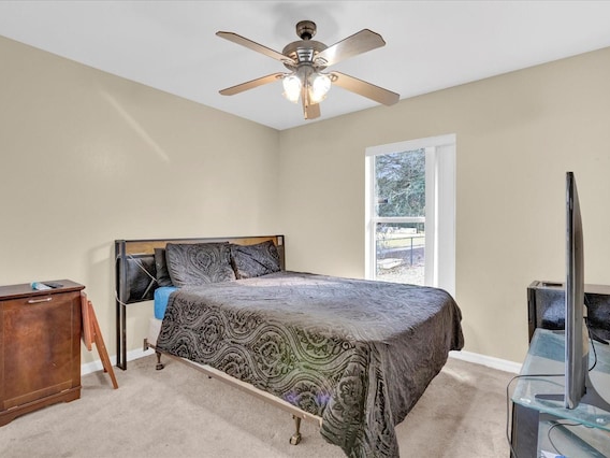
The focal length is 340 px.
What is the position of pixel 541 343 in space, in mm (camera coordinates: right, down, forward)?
(1261, 609, 1814)

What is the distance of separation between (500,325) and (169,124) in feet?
11.6

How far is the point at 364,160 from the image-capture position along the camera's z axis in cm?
380

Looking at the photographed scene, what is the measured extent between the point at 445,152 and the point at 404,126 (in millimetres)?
504

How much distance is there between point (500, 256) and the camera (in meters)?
2.92

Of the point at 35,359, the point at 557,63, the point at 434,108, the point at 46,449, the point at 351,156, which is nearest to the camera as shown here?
the point at 46,449

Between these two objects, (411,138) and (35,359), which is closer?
(35,359)

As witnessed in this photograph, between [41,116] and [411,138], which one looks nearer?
[41,116]

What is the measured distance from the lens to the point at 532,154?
276 cm

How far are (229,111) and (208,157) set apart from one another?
1.96ft

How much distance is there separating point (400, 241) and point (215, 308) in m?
2.13

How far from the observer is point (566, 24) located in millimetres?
2181

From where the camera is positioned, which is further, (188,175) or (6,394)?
(188,175)

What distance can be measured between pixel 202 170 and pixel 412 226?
2302 mm

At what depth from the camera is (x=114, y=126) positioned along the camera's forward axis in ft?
9.73

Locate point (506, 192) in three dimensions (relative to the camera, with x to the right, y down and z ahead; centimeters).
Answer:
(171, -30, 289)

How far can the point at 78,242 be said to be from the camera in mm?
2764

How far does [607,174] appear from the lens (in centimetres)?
246

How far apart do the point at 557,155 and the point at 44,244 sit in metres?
3.97

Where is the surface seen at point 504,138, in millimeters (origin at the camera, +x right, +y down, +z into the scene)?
(1689, -769, 2891)

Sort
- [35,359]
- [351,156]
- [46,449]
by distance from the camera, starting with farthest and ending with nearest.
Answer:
[351,156]
[35,359]
[46,449]

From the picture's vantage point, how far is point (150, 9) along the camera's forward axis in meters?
2.06

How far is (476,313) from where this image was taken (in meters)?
3.05
